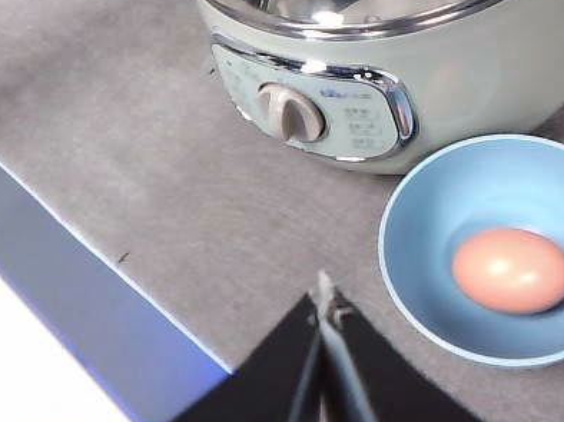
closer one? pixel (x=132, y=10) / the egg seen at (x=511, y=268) The nearer one is the egg seen at (x=511, y=268).
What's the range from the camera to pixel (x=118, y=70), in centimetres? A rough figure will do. About 52 cm.
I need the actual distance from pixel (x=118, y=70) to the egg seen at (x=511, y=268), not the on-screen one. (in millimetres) I get 347 mm.
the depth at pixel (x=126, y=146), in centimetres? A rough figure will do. Maybe 48 cm.
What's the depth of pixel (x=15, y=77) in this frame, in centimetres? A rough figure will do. The depth is 55 cm.
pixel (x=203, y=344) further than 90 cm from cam No.
